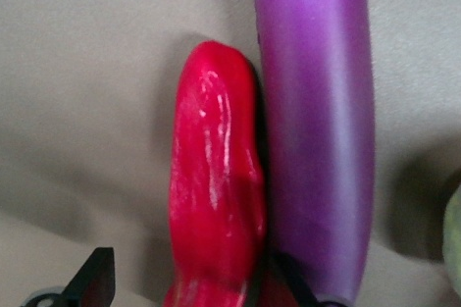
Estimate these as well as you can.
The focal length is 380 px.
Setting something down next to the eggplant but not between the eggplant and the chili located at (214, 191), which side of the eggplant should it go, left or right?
Right

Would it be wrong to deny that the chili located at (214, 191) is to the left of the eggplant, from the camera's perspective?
Yes

